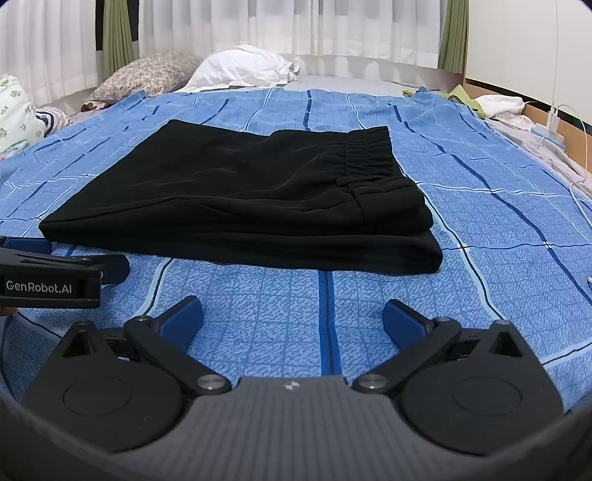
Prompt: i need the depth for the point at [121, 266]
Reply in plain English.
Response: 157 millimeters or so.

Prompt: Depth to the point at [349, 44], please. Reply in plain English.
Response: Looks like 1350 millimeters.

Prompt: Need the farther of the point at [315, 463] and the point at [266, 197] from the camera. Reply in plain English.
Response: The point at [266, 197] is the more distant one.

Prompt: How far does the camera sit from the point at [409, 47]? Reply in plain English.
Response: Roughly 1288 millimeters from the viewpoint.

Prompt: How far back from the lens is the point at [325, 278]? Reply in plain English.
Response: Its depth is about 166 millimeters.

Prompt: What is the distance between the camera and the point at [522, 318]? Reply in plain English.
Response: 124 millimeters from the camera.

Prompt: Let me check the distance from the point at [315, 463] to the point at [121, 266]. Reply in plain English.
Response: Looks like 171 millimeters.

